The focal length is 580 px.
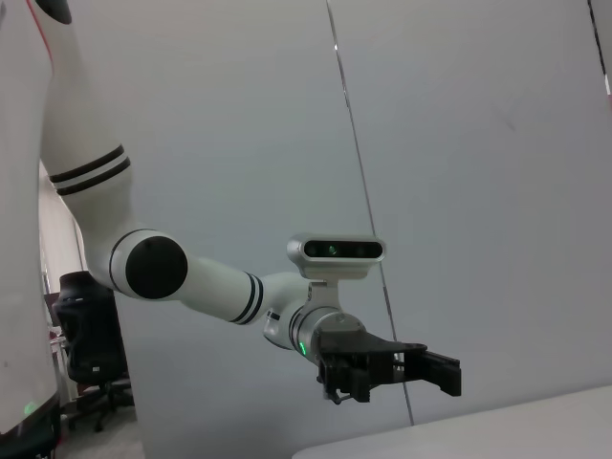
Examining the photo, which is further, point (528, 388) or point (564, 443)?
point (528, 388)

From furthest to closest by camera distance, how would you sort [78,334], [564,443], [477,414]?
[78,334]
[477,414]
[564,443]

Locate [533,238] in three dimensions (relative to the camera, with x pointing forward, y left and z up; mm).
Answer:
(904, -342, -12)

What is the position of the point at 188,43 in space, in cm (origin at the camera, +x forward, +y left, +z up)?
(91.0, 19.3, 29.3)

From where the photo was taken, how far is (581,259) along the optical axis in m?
0.904

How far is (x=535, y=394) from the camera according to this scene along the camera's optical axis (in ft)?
2.957

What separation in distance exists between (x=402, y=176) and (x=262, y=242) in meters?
0.242

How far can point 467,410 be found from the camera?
0.905m

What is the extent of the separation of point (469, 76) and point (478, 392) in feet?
1.609

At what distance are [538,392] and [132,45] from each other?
2.717 feet

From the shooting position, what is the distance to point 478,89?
0.904 metres

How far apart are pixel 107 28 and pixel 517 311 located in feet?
2.543

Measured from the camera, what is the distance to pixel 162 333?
0.904 m

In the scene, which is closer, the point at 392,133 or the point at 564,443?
the point at 564,443

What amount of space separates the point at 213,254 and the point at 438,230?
0.354 m

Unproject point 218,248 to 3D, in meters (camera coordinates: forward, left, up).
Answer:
(0.907, 0.147, -0.027)

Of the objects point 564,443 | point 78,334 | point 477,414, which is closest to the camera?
point 564,443

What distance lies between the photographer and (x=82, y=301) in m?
2.759

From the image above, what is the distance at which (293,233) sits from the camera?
0.909 meters

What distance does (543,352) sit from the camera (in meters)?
0.904

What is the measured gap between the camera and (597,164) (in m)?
0.903

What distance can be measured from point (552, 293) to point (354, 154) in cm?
37.5
